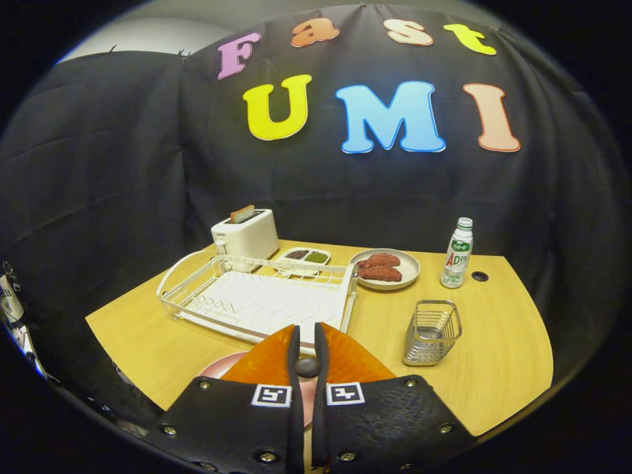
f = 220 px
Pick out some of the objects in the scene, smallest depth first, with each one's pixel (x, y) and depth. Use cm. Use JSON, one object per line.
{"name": "metal wire basket", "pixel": [434, 327], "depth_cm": 33.2}
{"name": "white bottle", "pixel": [459, 250], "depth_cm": 42.9}
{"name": "white dish rack", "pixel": [249, 299], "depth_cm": 50.2}
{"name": "blue foam letter", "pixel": [410, 104], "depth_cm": 55.0}
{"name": "white plate", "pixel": [409, 268], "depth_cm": 57.7}
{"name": "white toaster", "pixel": [255, 237], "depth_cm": 67.0}
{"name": "yellow foam letter", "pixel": [261, 125], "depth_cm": 78.0}

